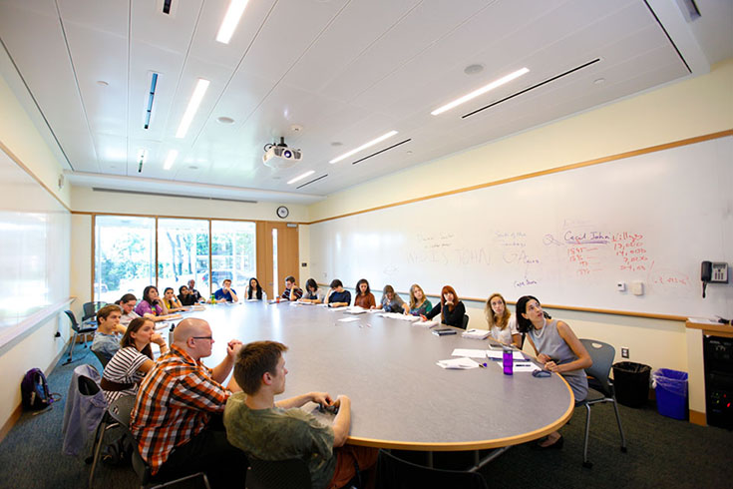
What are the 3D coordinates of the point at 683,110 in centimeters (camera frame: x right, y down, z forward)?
(312, -132, 324)

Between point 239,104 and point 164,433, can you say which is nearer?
point 164,433

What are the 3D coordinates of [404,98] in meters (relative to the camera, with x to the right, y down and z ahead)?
(0.40, -1.56, 3.52)

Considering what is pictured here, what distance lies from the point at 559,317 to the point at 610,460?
1.92 metres

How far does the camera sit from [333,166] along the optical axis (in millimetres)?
6004

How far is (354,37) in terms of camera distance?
8.36 feet

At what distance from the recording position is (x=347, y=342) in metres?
3.10

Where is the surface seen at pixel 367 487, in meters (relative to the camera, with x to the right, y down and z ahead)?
(0.00, 1.20, 1.63)

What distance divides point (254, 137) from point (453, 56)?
2804 millimetres

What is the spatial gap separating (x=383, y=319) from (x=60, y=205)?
5.73m

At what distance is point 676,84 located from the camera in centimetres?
327

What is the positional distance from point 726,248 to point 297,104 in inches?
172

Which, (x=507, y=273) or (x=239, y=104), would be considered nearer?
(x=239, y=104)

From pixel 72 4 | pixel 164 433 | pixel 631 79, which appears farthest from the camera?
pixel 631 79

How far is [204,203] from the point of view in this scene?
8.09m

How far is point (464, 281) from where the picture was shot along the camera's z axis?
5.19m

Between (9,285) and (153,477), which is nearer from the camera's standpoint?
(153,477)

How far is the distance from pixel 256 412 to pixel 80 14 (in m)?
2.81

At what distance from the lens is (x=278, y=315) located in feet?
15.4

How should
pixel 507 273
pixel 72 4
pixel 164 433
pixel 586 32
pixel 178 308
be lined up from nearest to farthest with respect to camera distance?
pixel 164 433 → pixel 72 4 → pixel 586 32 → pixel 507 273 → pixel 178 308

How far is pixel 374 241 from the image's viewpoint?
23.4ft

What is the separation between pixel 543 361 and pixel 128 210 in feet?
27.0

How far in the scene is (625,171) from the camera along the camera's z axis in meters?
3.59
